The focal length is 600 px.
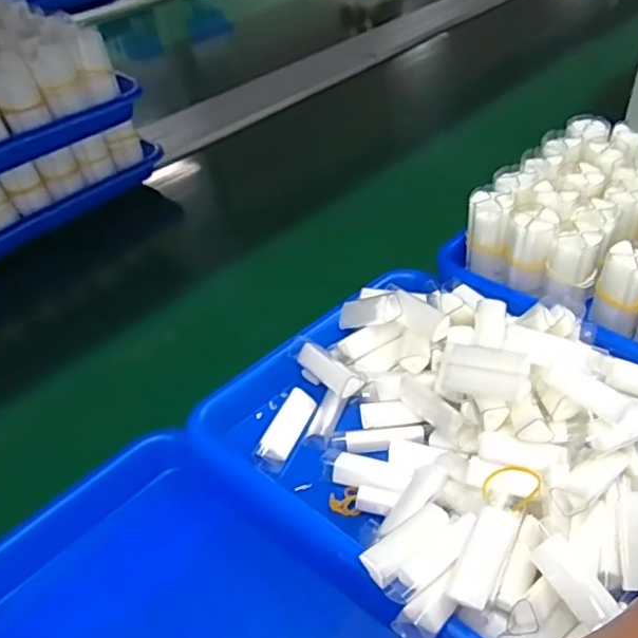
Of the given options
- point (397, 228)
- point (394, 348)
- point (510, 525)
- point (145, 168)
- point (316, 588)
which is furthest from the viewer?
point (397, 228)

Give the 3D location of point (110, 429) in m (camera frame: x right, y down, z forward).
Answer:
(-0.232, 0.140, 0.735)

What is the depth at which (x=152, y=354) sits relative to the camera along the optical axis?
0.75 meters

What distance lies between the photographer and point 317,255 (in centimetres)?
96.5

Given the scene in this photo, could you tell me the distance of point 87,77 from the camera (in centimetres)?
65.3

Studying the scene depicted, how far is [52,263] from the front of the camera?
0.77m

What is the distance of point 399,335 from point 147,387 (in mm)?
389

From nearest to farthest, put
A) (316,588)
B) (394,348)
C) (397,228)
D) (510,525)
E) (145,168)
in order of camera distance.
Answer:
(510,525)
(316,588)
(394,348)
(145,168)
(397,228)

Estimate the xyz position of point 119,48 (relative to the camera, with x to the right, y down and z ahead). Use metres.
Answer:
(-0.326, -0.447, 1.281)

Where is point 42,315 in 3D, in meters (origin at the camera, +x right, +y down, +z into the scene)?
(-0.298, 0.012, 0.758)

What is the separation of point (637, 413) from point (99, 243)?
643 millimetres

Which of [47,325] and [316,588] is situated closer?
[316,588]

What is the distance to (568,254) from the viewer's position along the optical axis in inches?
16.95

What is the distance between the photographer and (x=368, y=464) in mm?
397

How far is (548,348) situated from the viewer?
0.37 metres

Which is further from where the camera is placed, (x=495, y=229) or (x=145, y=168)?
(x=145, y=168)

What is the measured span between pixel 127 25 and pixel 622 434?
1.20 m

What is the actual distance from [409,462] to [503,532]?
99mm

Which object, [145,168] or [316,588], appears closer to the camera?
[316,588]

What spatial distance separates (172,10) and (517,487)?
1183 mm

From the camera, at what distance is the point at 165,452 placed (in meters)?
0.42

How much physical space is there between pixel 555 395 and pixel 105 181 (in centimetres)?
55.6

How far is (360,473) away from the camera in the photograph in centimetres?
39.3
